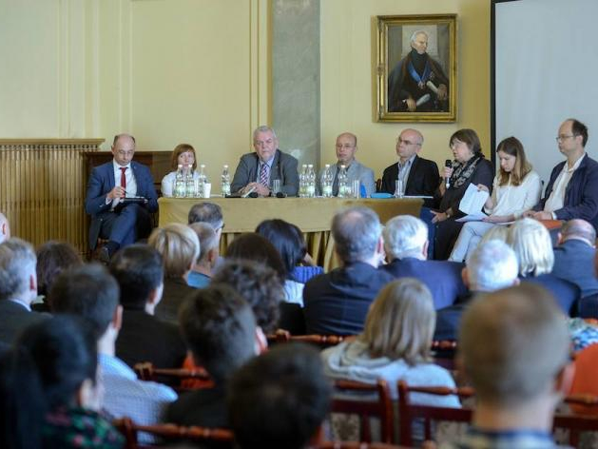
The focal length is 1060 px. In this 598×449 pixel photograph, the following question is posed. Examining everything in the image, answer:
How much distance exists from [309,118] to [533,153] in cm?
222

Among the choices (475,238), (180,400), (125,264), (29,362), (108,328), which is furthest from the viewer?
(475,238)

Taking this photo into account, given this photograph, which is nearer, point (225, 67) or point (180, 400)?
point (180, 400)

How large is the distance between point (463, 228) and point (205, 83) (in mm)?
3621

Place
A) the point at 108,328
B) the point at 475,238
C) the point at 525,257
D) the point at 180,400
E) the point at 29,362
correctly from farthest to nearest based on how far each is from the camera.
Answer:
1. the point at 475,238
2. the point at 525,257
3. the point at 108,328
4. the point at 180,400
5. the point at 29,362

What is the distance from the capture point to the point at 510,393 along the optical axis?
1768mm

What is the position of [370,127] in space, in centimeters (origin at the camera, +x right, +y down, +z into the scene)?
(70, -94, 1038)

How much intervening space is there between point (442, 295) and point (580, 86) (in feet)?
16.4

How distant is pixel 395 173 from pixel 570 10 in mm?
2085

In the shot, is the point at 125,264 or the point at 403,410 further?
the point at 125,264

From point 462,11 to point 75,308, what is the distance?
7569 mm

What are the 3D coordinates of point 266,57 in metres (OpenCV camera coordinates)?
(-0.32, -1.66, 10.61)

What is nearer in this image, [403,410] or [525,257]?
[403,410]

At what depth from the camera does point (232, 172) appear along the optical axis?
1082cm

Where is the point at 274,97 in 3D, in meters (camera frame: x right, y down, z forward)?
(-0.24, -1.25, 10.46)

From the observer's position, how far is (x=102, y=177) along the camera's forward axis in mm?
9577

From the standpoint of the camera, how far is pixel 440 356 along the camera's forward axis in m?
3.87

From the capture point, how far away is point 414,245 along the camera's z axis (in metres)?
5.06

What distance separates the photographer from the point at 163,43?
10986 mm

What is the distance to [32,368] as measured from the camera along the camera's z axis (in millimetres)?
2289

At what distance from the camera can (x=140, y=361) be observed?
365 centimetres

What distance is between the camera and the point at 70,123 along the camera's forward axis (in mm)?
10742

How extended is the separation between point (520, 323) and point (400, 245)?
10.9 ft
